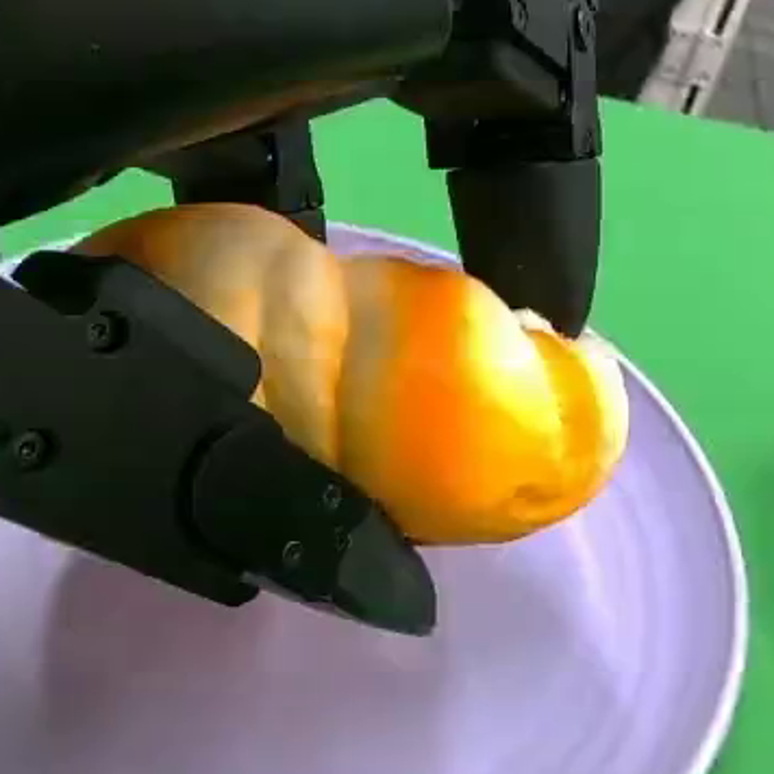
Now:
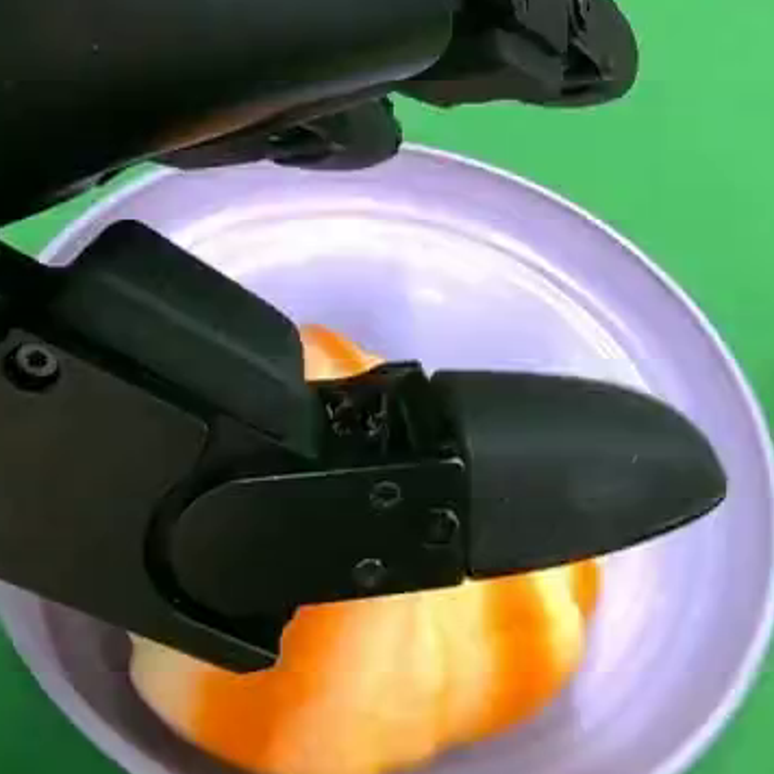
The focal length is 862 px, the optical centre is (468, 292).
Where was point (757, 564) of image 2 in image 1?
[718, 637]
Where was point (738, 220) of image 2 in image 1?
[700, 316]
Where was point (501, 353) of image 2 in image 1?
hidden
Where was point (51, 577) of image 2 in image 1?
on the gripper
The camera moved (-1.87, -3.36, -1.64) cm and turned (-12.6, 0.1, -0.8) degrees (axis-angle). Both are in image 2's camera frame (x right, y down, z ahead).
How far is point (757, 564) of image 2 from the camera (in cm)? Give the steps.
In image 1: (718, 637)
Lens distortion: small
With the camera's turn undone = (718, 637) rotated by (12.6, -0.1, 0.8) degrees = (698, 435)
Parallax in y = 435 - 564 = -129 px
Pixels from centre = 435 - 292 = 143 px
Depth = (focal length × move down - pixels from centre × move ahead) / parallax = (862 × (-3.36) - 143 × (-1.64)) / (-129) = (-2896.32 - (-234.52)) / (-129) = -2661.8 / (-129) = 20.6 cm
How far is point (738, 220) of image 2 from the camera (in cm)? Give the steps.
In image 1: (700, 316)
Lens distortion: small
With the camera's turn undone = (700, 316) rotated by (12.6, -0.1, 0.8) degrees = (704, 128)
Parallax in y = 128 - 220 = -92 px
Pixels from centre = 128 - 292 = -164 px
Depth = (focal length × move down - pixels from centre × move ahead) / parallax = (862 × (-3.36) - (-164) × (-1.64)) / (-92) = (-2896.32 - 268.96) / (-92) = -3165.28 / (-92) = 34.4 cm
